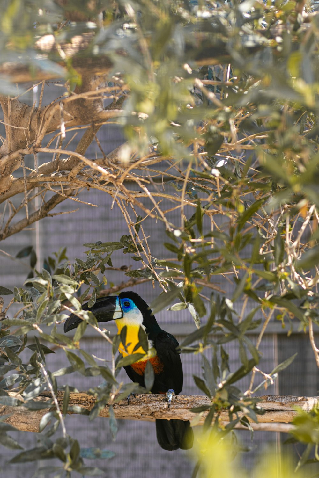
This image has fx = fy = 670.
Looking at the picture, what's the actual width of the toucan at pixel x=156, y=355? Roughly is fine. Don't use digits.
eleven centimetres
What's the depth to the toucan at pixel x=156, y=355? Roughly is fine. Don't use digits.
one hundred thirty-two centimetres
